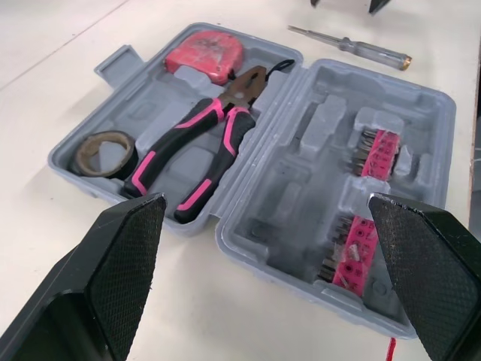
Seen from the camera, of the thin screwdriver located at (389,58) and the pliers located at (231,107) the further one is the thin screwdriver.
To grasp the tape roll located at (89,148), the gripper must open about 4.4 cm.
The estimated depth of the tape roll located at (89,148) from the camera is 21.4 cm.
